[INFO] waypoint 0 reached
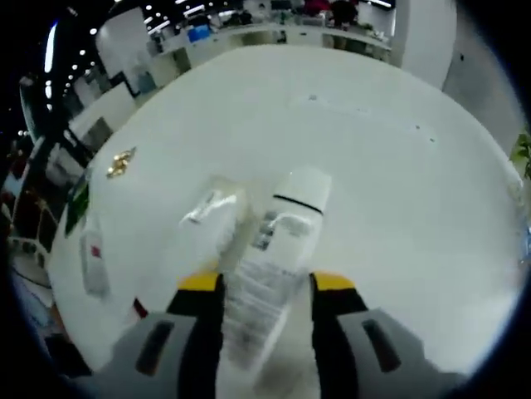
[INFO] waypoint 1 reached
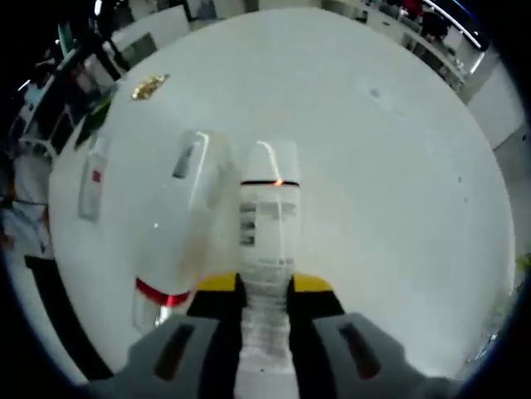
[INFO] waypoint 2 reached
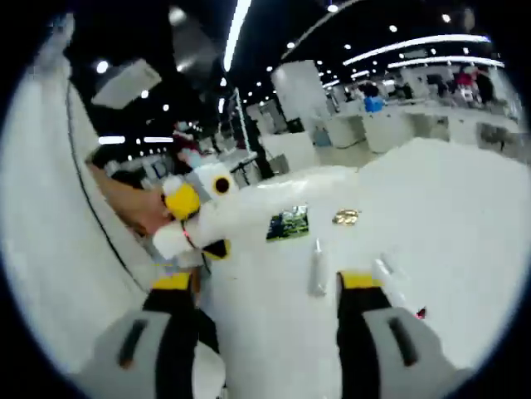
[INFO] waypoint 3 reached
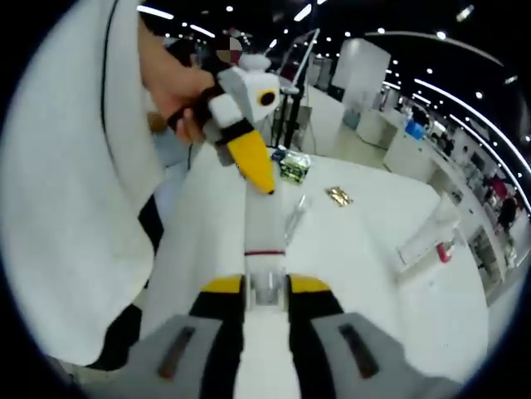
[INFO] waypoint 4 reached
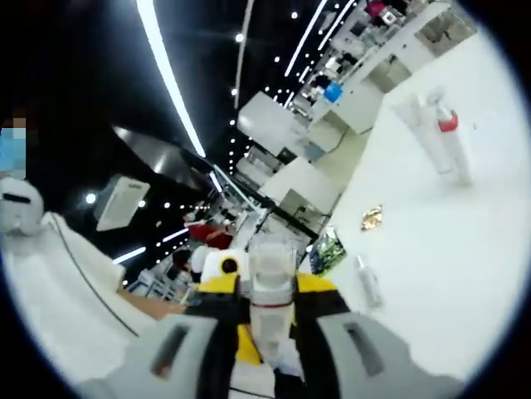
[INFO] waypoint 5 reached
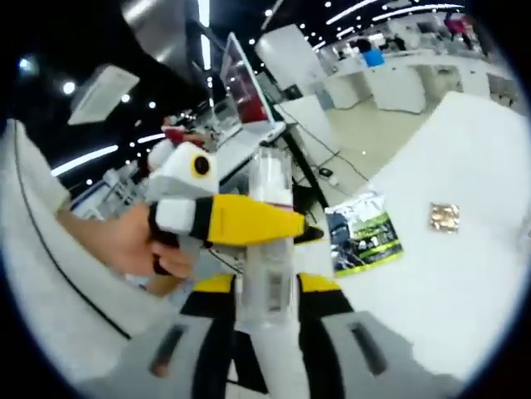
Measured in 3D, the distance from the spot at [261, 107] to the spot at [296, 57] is 434.7 cm.
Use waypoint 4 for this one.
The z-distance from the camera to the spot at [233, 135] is 517.3 cm.
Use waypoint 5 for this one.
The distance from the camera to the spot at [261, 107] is 32.8 cm.
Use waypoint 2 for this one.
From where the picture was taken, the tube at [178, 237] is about 13.2 cm away.
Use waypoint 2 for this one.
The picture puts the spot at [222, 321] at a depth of 26.7 cm.
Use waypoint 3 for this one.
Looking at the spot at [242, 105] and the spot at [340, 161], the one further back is the spot at [340, 161].
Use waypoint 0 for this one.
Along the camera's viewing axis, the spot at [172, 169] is 19.8 cm out.
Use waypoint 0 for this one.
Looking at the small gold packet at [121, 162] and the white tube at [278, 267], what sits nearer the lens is the white tube.
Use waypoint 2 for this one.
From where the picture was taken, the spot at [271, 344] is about 19.7 cm away.
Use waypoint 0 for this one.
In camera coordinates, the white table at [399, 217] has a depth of 13.5 cm.
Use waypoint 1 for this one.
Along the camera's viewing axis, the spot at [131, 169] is 15.6 cm out.
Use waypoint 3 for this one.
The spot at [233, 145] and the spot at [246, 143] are 1.0 cm apart.
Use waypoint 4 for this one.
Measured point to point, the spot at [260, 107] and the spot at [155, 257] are 565.6 cm apart.
